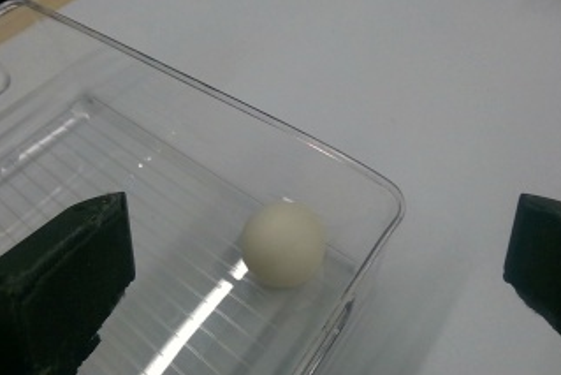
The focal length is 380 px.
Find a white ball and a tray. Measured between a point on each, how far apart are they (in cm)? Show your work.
White ball: at (284, 238), depth ≈ 17.6 cm
Tray: at (58, 120), depth ≈ 28.6 cm
Gap across the image ≈ 18.4 cm
Depth gap = 28.6 - 17.6 = 11.0 cm
Straight-line distance = √(gap across the image² + depth gap²) = √(18.4² + 11.0²) = 21.4 cm
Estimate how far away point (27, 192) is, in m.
0.249
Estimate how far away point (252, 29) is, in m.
0.335
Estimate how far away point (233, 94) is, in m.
0.290
